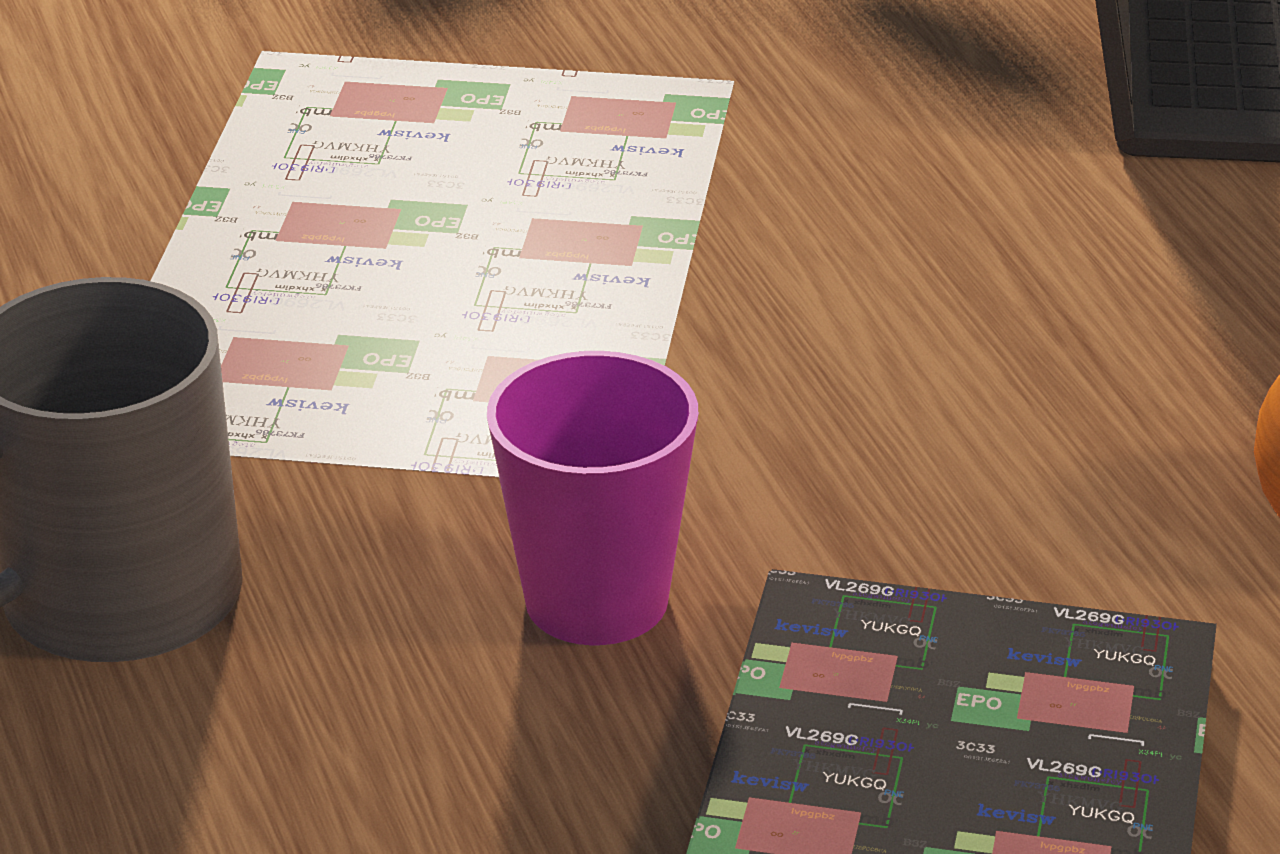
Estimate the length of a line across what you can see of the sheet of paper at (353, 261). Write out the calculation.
True size: about 21.0 cm
Opposite edges: (165, 250), (684, 283)
Apparent size = sqrt((684 - 165)^2 + (283 - 250)^2) = 520 px
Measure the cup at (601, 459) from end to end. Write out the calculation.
True size: about 9.9 cm
Opposite edges: (579, 351), (639, 635)
Apparent size = sqrt((639 - 579)^2 + (635 - 351)^2) = 290 px
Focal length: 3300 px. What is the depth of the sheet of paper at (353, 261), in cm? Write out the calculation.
Distance from the camera = focal length * true size / apparent size = 3300 * 21.0 / 520 = 133.3 cm
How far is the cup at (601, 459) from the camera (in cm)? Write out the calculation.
Distance from the camera = focal length * true size / apparent size = 3300 * 9.9 / 290 = 112.7 cm
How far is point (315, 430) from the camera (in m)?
1.224
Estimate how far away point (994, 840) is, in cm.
101.5
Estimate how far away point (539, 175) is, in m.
1.370
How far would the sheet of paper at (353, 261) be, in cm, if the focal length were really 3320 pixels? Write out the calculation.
Distance from the camera = focal length * true size / apparent size = 3320 * 21.0 / 520 = 134.1 cm
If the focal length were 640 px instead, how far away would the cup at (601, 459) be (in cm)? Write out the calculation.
Distance from the camera = focal length * true size / apparent size = 640 * 9.9 / 290 = 21.8 cm
